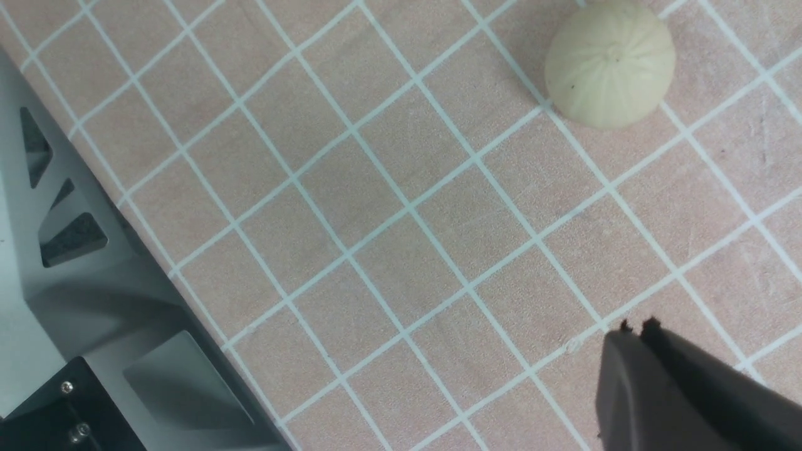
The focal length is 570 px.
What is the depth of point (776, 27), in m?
0.25
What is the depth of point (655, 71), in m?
0.23
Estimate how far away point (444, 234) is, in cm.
27.6
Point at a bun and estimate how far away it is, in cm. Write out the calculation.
Location: (609, 63)
Endpoints: (544, 64), (675, 64)
Span in pixels = 675 - 544 = 131 px
Real span ~ 5.2 cm
Distance from the camera = focal length * real span / span in pixels = 570 * 5.2 / 131 = 22.6 cm
